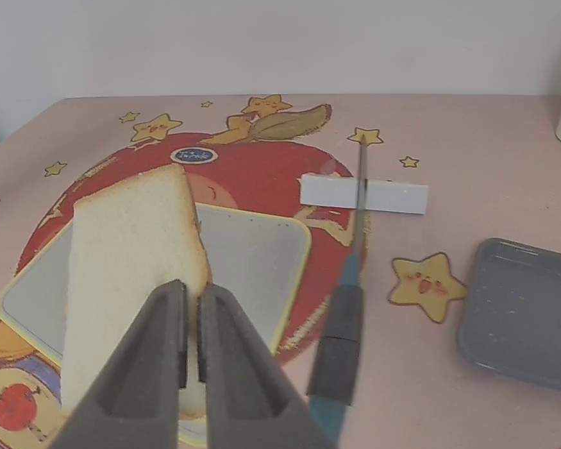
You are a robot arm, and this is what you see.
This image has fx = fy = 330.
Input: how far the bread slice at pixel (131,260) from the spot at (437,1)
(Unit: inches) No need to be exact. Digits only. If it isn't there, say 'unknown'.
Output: 18
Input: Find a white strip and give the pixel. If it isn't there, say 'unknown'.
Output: (390,194)
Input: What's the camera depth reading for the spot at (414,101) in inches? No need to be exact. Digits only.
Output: 17
